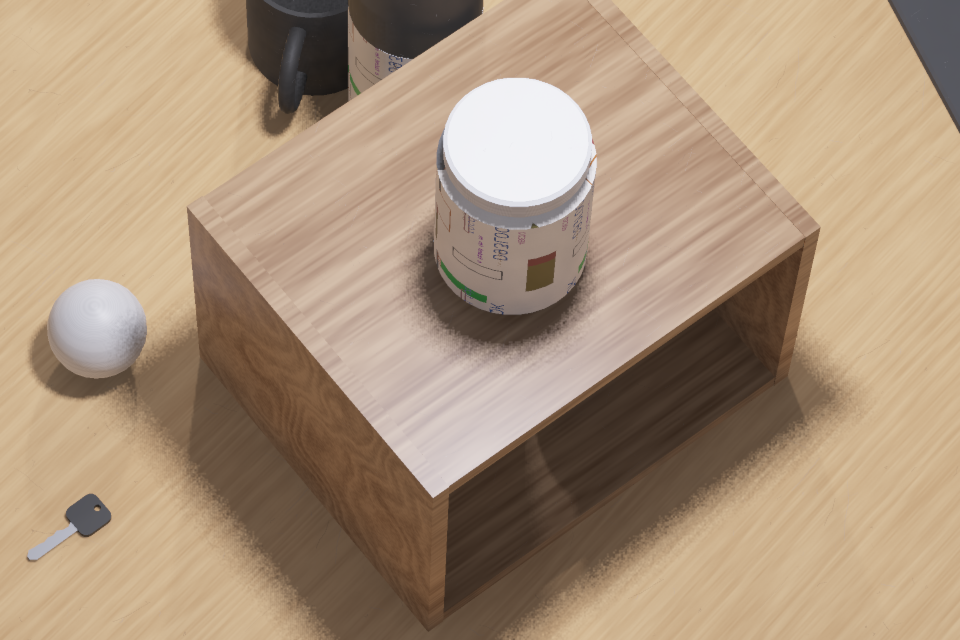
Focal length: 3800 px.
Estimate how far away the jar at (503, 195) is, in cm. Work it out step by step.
True size ≈ 8.0 cm
Endpoints: (435, 193), (592, 198)
Size in the image = √((592 - 435)² + (198 - 193)²) = 157 px
Distance = focal length · true size / size in the image = 3800 · 8.0 / 157 = 193.6 cm
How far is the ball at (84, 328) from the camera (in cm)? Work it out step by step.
True size ≈ 5.6 cm
Endpoints: (47, 328), (146, 328)
Size in the image = 146 - 47 = 99 px
Distance = focal length · true size / size in the image = 3800 · 5.6 / 99 = 214.9 cm
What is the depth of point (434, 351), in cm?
199.7
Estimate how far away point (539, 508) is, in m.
2.143
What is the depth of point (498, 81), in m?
1.934
